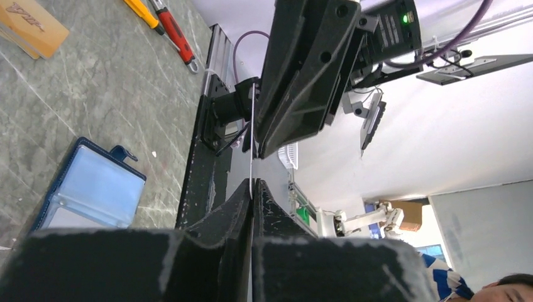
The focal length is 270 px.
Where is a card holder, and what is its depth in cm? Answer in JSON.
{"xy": [93, 194], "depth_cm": 30.9}
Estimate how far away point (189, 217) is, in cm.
46.2
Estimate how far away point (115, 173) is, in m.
0.34
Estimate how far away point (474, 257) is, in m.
2.17
